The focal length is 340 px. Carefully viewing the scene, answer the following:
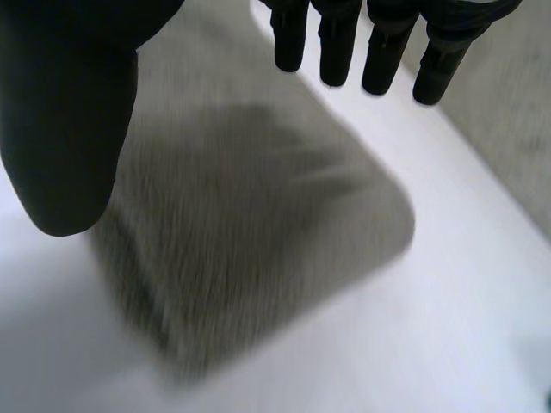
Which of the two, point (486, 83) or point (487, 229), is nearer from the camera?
point (487, 229)

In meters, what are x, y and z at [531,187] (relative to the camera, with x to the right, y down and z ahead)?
(0.427, -0.027, 0.553)

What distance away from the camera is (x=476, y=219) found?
401mm

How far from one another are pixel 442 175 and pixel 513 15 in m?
0.34

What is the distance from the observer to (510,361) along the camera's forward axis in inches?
10.60

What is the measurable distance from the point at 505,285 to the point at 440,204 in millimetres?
103

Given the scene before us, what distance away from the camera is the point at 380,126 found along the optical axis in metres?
0.39

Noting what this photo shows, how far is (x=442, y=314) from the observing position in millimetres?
257

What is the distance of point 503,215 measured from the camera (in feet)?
1.58

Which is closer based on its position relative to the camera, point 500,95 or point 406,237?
point 406,237

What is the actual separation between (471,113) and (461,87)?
0.05 m

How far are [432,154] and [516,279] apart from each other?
0.18 metres

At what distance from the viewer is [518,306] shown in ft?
1.09

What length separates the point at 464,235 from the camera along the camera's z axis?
355 millimetres

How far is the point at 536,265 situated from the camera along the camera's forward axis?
0.44 m

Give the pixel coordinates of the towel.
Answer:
(250, 233)

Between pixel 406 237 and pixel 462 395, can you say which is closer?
pixel 462 395

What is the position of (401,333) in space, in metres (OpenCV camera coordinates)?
(0.087, 0.087, 0.226)
